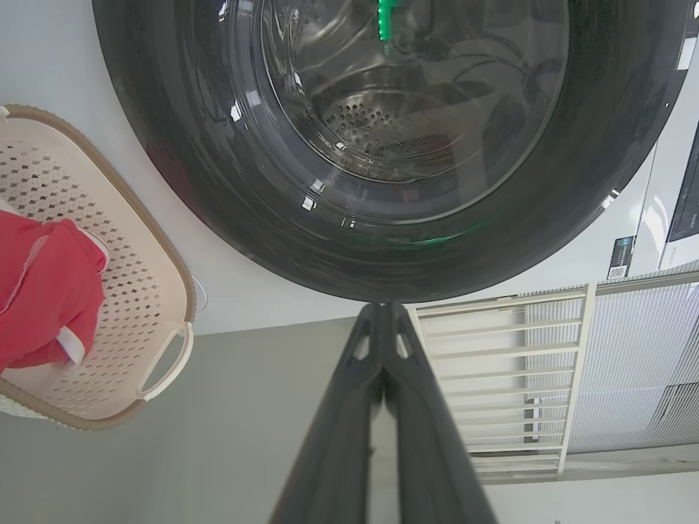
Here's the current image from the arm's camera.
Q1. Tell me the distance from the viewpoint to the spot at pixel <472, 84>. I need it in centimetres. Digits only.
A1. 35.5

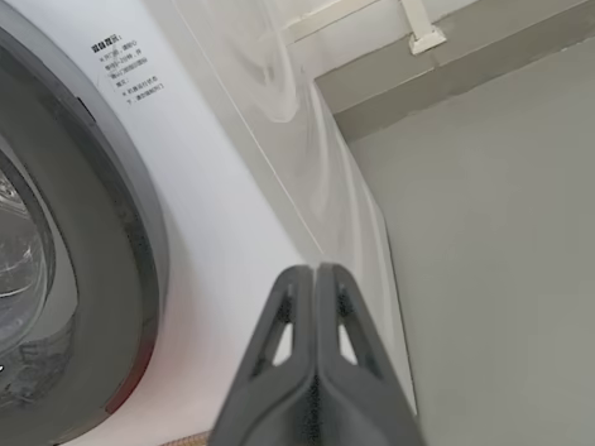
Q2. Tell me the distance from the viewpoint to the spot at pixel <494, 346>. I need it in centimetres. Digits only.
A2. 73.1

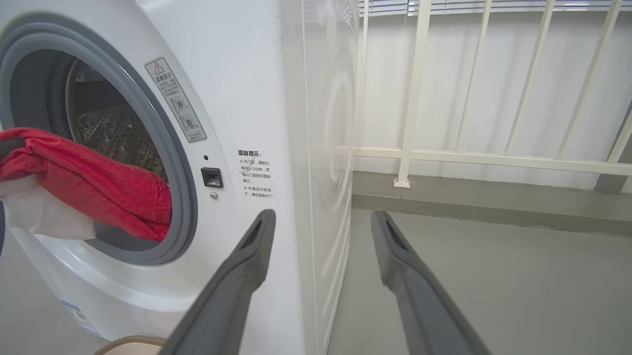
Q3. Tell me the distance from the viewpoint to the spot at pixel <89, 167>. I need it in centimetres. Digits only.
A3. 30.7

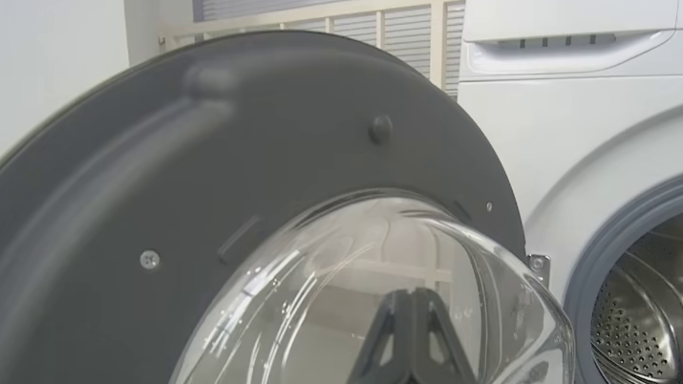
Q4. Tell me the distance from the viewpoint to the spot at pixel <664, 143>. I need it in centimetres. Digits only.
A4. 41.6

